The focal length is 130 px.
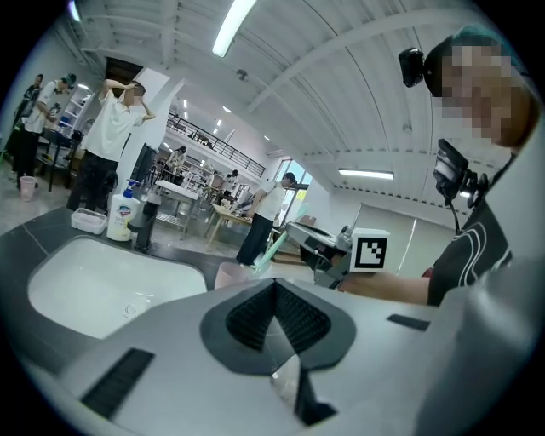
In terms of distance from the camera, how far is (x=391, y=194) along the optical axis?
2735 mm

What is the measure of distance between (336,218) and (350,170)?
1.93 m

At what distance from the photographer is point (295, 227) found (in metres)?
0.24

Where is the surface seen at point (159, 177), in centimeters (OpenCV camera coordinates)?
(-277.0, -97.1, 246.7)

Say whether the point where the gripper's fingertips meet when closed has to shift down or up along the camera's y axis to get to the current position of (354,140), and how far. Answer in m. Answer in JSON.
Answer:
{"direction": "up", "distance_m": 1.409}

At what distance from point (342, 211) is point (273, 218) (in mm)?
2835

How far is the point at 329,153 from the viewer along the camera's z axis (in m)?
2.37

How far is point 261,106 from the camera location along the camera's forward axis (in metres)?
1.93

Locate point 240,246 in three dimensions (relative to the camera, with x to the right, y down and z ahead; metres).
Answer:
(-0.749, 0.682, 2.880)

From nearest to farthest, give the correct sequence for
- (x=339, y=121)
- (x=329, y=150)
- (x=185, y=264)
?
(x=185, y=264) < (x=339, y=121) < (x=329, y=150)

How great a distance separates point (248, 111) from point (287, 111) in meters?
0.75

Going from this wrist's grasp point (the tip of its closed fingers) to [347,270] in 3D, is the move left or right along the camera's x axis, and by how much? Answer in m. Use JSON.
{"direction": "right", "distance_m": 0.120}

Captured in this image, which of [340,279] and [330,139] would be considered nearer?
[340,279]

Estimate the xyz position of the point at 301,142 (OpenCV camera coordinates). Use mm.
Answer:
(663, -1715, 2673)

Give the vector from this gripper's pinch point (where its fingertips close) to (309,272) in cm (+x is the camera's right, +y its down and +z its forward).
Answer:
(94.9, 139.0, 303.7)

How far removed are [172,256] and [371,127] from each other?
8.375 feet

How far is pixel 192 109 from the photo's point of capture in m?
4.06

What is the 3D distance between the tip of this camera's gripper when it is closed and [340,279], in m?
0.15

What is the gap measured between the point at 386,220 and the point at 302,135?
3.10m

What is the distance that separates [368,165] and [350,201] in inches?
63.85

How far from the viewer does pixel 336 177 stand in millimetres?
3494

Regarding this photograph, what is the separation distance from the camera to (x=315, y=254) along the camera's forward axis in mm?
223

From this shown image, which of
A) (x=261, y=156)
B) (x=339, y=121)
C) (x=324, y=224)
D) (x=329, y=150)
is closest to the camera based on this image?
(x=339, y=121)

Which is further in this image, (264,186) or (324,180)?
(324,180)

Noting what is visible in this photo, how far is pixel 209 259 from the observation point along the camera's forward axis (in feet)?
1.60

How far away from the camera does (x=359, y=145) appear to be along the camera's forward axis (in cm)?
187.6

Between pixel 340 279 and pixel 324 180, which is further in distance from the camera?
pixel 324 180
